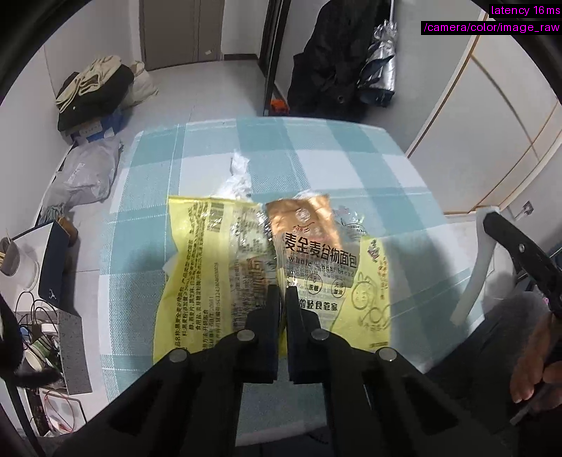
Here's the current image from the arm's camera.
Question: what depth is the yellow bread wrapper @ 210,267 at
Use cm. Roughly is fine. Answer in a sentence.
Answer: The depth of the yellow bread wrapper @ 210,267 is 14 cm.

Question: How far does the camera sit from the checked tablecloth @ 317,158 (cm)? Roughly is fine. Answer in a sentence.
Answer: The scene depth at the checked tablecloth @ 317,158 is 27 cm.

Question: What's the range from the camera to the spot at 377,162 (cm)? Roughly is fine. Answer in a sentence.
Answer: Seen from the camera, the spot at 377,162 lies at a depth of 29 cm.

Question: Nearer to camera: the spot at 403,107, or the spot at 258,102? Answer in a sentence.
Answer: Of the spot at 258,102 and the spot at 403,107, the one nearer the lens is the spot at 403,107.

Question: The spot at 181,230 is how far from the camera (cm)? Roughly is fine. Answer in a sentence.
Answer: Measured from the camera, the spot at 181,230 is 14 cm away.

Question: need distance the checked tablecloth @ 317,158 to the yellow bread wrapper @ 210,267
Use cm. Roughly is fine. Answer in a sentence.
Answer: The distance separating the checked tablecloth @ 317,158 and the yellow bread wrapper @ 210,267 is roughly 20 cm.

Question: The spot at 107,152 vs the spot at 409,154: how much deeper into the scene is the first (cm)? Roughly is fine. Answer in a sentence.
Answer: The additional distance from the camera to the spot at 107,152, beyond the spot at 409,154, is 26 cm.

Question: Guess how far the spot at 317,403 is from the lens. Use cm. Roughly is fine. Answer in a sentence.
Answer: The spot at 317,403 lies at roughly 14 cm from the camera.

